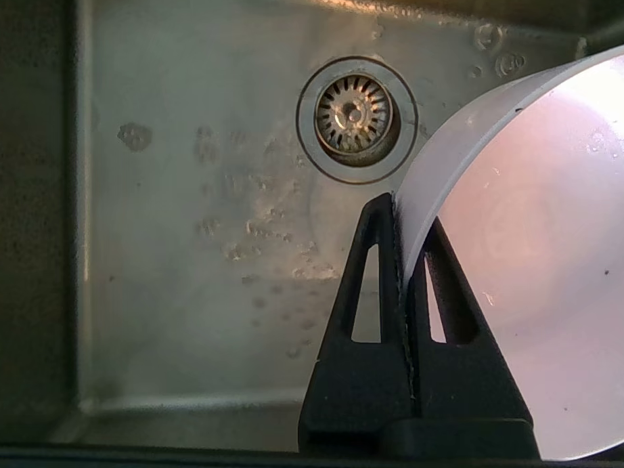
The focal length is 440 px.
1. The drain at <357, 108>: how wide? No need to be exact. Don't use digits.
One hundred thirteen millimetres
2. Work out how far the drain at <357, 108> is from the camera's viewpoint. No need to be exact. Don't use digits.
Four hundred six millimetres
